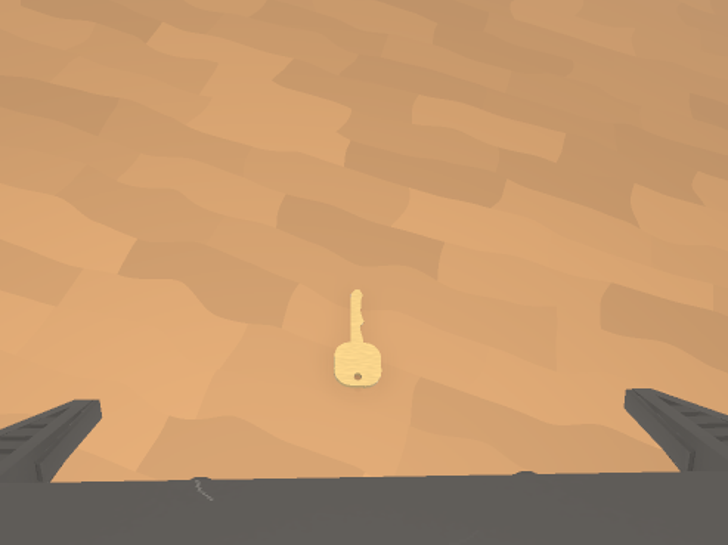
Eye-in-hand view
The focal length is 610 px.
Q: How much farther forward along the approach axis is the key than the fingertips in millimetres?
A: 188
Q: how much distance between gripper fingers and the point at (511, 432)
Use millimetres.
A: 209
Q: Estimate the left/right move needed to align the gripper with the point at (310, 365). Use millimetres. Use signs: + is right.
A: -24
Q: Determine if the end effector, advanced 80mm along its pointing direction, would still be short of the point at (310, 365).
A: Yes
